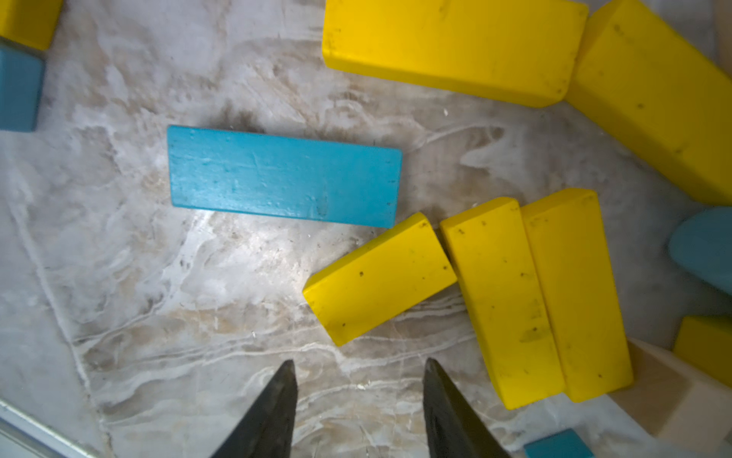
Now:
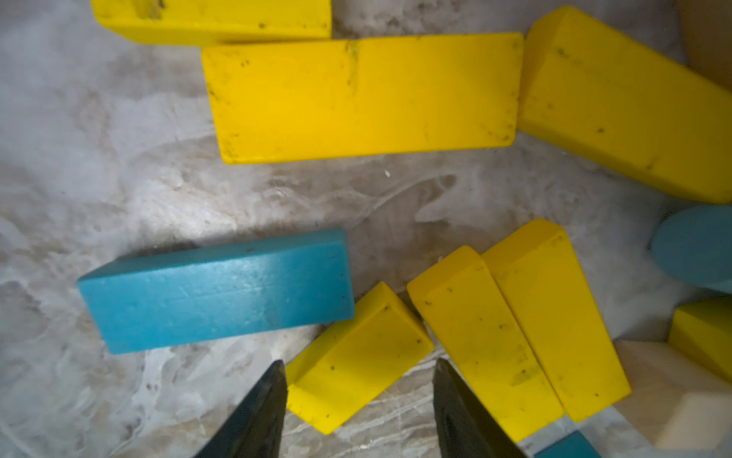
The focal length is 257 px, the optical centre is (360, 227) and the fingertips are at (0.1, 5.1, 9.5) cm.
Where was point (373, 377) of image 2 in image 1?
[395, 294]
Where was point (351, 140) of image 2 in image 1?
[430, 59]
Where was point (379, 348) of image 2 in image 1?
[408, 266]
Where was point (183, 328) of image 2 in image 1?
[244, 193]
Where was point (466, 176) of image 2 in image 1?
[513, 132]
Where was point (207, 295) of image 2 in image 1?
[273, 168]
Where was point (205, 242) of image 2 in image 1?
[275, 134]
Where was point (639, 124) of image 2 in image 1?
[674, 109]
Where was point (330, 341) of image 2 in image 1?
[363, 250]
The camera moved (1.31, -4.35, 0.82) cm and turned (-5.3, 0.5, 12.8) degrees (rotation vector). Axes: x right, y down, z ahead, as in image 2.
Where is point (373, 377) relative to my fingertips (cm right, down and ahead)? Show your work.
Same point in image 1: (395, 294)
Lens distortion: small
Corrected for the turn = (395, 294) rotated by (5.3, -0.5, -12.8) degrees = (403, 260)
Shift in y = 260 - 377 = -117 px
Pixels from centre = 260 - 227 = 33 px
Depth = (focal length × move down - pixels from centre × move ahead) / shift = (257 × (-4.35) - 33 × 0.82) / (-117) = (-1117.95 - 27.06) / (-117) = -1145.01 / (-117) = 9.8 cm
Right of the camera ≈ 0.5 cm
Down from the camera ≈ 5.3 cm
From the fingertips = (right, down, depth) - fingertips = (0.5, 5.3, 9.8) - (0.1, 5.1, 9.5) = (0.4, 0.2, 0.3) cm
If I closed now, would that point be between the fingertips? yes
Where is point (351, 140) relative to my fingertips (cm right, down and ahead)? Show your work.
Same point in image 1: (430, 59)
Lens distortion: small
Corrected for the turn = (430, 59) rotated by (5.3, -0.5, -12.8) degrees = (388, 11)
Shift in y = 11 - 140 = -129 px
Pixels from centre = 11 - 227 = -216 px
Depth = (focal length × move down - pixels from centre × move ahead) / shift = (257 × (-4.35) - (-216) × 0.82) / (-129) = (-1117.95 - (-177.12)) / (-129) = -940.83 / (-129) = 7.3 cm
Right of the camera ≈ -0.2 cm
Down from the camera ≈ -2.3 cm
From the fingertips = (right, down, depth) - fingertips = (-0.2, -2.3, 7.3) - (0.1, 5.1, 9.5) = (-0.3, -7.4, -2.2) cm
If I closed now, would that point be between the fingertips? no
